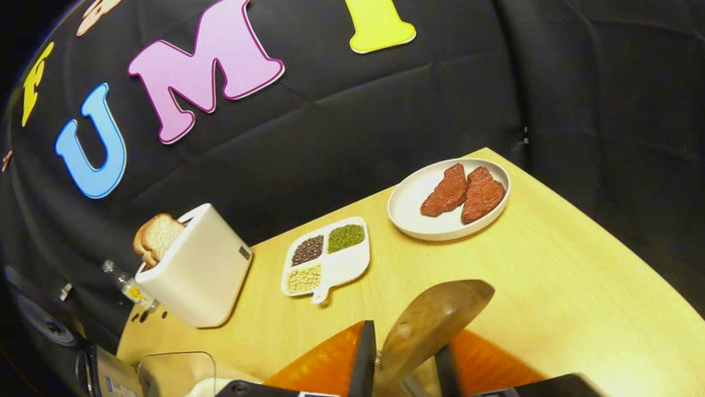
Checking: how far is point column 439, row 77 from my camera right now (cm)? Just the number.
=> 56.1
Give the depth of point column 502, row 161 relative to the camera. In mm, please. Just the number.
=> 428
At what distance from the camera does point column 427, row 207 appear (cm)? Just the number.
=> 39.7
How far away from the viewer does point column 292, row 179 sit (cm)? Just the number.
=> 62.9
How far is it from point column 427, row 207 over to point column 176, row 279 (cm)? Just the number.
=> 41.6
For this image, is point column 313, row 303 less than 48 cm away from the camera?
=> yes
